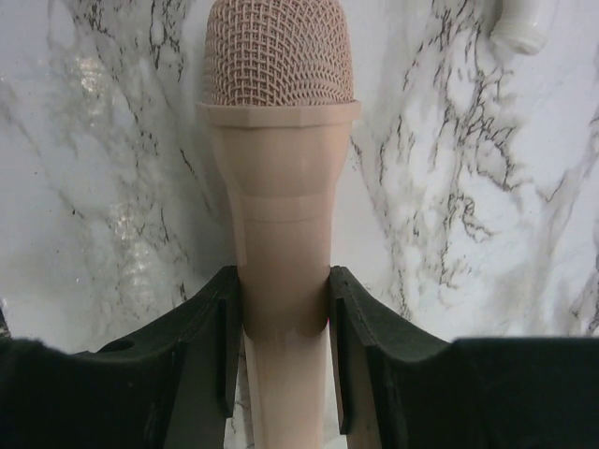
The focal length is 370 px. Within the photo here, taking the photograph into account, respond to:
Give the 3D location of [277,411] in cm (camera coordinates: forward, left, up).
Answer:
(14.5, 1.0, -7.3)

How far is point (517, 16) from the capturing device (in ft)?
0.456

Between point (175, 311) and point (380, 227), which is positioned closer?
point (175, 311)

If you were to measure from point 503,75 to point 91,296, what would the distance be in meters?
0.196

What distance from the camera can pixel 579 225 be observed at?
0.649ft

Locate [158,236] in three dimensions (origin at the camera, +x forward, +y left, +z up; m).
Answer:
(0.144, 0.056, -0.004)

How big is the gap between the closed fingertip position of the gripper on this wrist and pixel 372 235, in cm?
4.5

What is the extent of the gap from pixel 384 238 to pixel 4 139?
5.89 inches

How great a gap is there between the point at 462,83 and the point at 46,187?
0.551 ft

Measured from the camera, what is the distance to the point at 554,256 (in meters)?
0.201

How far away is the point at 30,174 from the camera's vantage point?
0.126 metres

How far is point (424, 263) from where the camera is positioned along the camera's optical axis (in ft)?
0.590

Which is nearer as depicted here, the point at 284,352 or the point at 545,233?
the point at 284,352

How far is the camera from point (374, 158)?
0.156 metres

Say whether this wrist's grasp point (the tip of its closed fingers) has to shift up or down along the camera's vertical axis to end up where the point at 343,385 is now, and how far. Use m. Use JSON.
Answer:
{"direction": "down", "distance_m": 0.022}

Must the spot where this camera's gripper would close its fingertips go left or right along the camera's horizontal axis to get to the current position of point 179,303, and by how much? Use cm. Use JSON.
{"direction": "left", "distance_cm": 4.6}

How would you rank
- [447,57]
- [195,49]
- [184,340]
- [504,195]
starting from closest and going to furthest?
[184,340] → [195,49] → [447,57] → [504,195]

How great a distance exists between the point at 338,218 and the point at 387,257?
0.109 feet

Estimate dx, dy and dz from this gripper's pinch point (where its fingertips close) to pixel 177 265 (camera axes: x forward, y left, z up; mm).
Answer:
(0, 45, 4)

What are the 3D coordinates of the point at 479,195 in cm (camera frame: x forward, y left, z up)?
(17.5, -8.5, 1.5)

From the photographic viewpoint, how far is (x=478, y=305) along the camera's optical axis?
19.8cm

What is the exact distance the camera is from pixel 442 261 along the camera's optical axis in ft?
0.598

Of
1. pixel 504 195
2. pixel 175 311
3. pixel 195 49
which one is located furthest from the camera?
pixel 504 195

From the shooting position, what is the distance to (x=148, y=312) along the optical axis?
0.152 m

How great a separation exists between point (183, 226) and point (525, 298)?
18.7cm

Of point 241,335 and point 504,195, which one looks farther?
point 504,195
